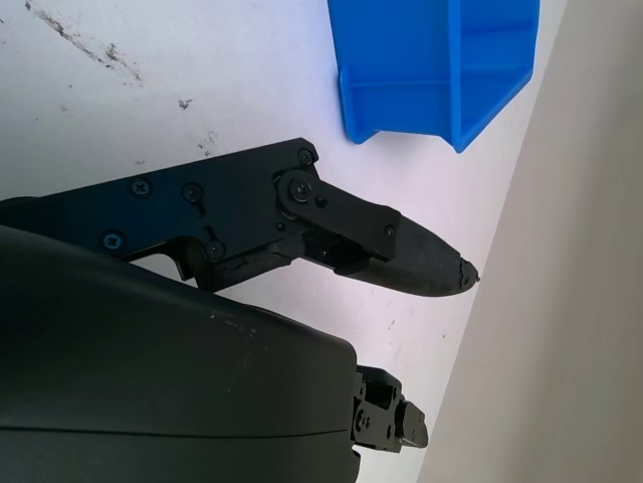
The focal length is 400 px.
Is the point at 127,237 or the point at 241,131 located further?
the point at 241,131

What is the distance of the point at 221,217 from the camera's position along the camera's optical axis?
0.078 metres

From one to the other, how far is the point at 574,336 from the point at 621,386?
0.074 m

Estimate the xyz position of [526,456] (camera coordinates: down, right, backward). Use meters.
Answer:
(0.270, 0.249, -0.494)

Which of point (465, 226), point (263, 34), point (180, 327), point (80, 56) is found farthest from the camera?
point (465, 226)

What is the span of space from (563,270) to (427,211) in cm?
29.0

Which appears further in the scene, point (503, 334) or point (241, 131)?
point (503, 334)

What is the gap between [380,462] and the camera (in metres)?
0.380

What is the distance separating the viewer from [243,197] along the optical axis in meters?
0.081

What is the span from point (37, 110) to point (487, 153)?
1.440 ft

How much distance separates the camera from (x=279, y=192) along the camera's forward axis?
84 mm

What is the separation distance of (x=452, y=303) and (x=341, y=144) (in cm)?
30.0

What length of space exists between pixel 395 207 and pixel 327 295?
92 mm

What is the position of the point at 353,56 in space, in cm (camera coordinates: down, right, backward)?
(-9.8, 1.2, -20.7)

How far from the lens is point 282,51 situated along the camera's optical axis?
0.182 m

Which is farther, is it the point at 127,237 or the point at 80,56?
the point at 80,56

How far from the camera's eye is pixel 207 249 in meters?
0.076

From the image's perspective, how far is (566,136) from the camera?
0.559m

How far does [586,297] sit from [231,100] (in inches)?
20.68

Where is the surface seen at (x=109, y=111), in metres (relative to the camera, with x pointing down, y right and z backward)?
(-0.043, -0.072, -0.128)

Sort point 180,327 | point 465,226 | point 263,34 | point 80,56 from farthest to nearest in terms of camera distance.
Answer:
point 465,226
point 263,34
point 80,56
point 180,327

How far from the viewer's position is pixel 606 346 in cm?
49.1

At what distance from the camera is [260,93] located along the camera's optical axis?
17.7cm
